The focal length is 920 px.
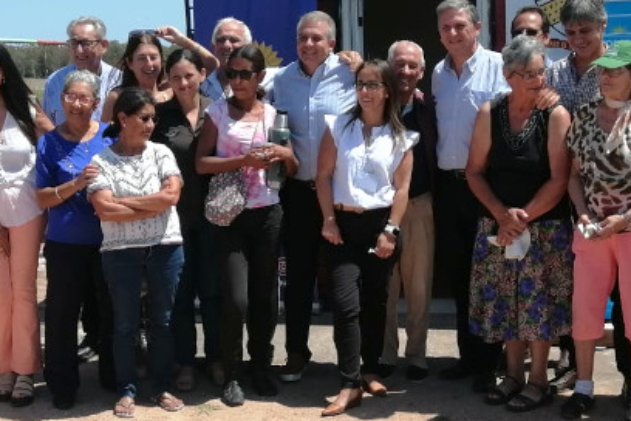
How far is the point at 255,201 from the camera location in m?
4.67

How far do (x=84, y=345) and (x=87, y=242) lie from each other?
136cm

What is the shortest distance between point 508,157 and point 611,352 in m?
1.99

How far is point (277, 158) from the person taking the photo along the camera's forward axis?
4560 mm

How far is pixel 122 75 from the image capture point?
4.94 meters

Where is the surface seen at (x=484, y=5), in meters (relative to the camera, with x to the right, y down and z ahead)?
(1.24, -1.50, 6.68)

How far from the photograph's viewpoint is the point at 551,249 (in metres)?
4.43

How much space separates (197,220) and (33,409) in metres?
1.30

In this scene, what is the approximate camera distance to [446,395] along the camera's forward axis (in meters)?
4.87

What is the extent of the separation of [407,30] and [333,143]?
7025mm

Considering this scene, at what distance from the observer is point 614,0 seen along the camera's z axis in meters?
6.46

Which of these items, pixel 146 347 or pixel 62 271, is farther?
pixel 146 347

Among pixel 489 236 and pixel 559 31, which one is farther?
pixel 559 31

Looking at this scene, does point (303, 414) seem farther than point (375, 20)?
No

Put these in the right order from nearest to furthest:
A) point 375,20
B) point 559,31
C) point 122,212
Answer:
point 122,212, point 559,31, point 375,20

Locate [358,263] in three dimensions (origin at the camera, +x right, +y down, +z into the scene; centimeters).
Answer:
(21, 27, 465)

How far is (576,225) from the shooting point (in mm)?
4324

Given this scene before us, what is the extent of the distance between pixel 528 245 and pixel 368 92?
1.06m

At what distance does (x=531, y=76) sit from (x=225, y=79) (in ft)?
5.44

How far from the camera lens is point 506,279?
4.51 meters

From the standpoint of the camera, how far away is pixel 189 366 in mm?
5050

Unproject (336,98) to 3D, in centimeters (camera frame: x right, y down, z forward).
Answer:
(11, -59, 479)

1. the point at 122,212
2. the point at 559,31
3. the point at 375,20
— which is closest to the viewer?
the point at 122,212
